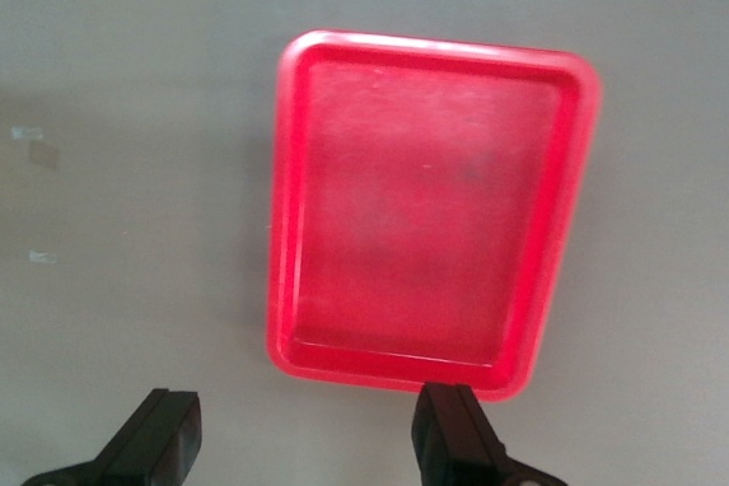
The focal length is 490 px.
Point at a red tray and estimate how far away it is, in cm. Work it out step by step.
Pixel: (431, 155)
Endpoints: (411, 389), (443, 42)
Size in pixels = √((443 − 411)² + (389 − 42)²) = 348 px
Physical size ≈ 33.1 cm
Depth = focal length × physical size ÷ size in pixels = 490 × 33.1 ÷ 348 = 46.6 cm
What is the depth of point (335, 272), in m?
0.496
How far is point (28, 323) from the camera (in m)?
0.552
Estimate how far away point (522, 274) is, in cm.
47.5
